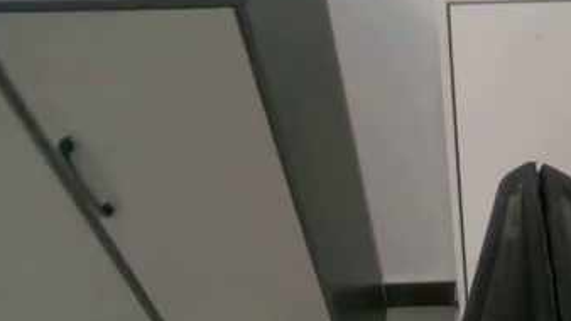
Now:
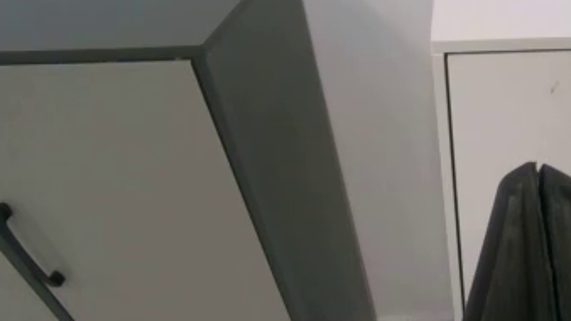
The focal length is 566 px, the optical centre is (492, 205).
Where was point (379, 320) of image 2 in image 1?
[385, 278]
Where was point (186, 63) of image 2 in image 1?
[230, 11]
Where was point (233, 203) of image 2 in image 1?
[264, 139]
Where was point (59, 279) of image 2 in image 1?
[109, 211]
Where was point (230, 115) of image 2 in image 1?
[264, 59]
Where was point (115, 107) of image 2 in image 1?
[169, 49]
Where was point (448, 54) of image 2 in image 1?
[450, 4]
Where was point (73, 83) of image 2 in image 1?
[135, 28]
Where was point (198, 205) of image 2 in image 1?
[234, 140]
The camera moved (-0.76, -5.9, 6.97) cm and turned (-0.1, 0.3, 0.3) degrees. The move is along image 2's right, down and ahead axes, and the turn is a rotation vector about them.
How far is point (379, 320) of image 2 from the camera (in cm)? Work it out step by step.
Same point in image 1: (385, 278)
Lens distortion: small
Corrected for the turn = (385, 278) rotated by (0.1, -0.3, -0.3) degrees = (382, 278)
Shift in y = 278 - 320 = -42 px
Pixels from centre = 278 - 205 = 73 px
Depth = (focal length × move down - pixels from centre × move ahead) / shift = (566 × (-5.9) - 73 × 6.97) / (-42) = (-3339.4 - 508.81) / (-42) = -3848.21 / (-42) = 91.6 cm
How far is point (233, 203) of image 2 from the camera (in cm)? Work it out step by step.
Same point in image 1: (264, 139)
Lens distortion: small
Corrected for the turn = (264, 139) rotated by (0.1, -0.3, -0.3) degrees = (260, 139)
Shift in y = 139 - 203 = -64 px
Pixels from centre = 139 - 205 = -66 px
Depth = (focal length × move down - pixels from centre × move ahead) / shift = (566 × (-5.9) - (-66) × 6.97) / (-64) = (-3339.4 - (-460.02)) / (-64) = -2879.38 / (-64) = 45.0 cm
